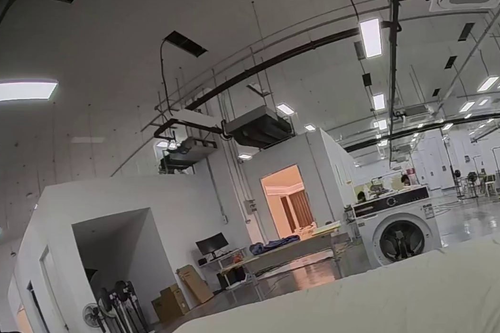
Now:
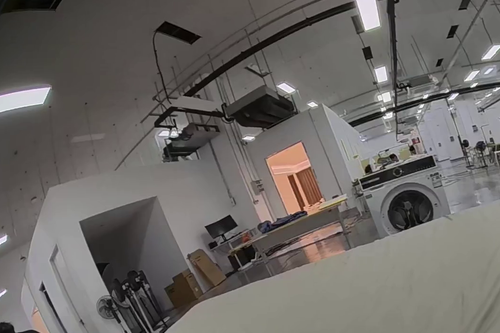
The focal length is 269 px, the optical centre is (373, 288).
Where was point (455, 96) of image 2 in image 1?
[449, 126]
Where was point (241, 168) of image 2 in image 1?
[235, 187]
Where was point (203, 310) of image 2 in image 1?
[192, 328]
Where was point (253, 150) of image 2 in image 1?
[249, 169]
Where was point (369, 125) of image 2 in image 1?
[364, 152]
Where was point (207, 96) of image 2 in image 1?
[207, 111]
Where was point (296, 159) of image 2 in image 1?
[290, 181]
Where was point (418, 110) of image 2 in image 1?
[412, 139]
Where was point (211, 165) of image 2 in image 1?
[206, 181]
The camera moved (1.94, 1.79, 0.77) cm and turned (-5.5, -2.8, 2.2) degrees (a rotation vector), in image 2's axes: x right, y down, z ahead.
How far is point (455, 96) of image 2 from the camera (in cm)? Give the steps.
In image 1: (449, 126)
Lens distortion: too large to triangulate
Depth ≈ 620.8 cm
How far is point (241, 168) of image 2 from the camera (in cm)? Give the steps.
In image 1: (235, 187)
Lens distortion: too large to triangulate
Depth ≈ 578.2 cm
